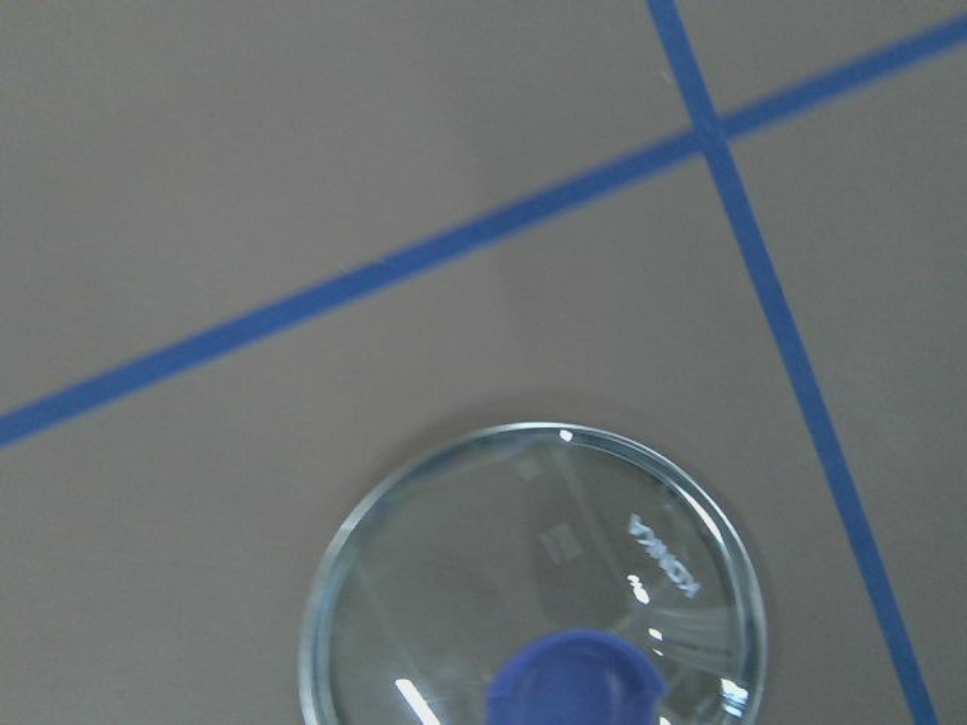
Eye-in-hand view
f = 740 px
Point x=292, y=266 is 0 cm above the table.
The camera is 29 cm above the table.
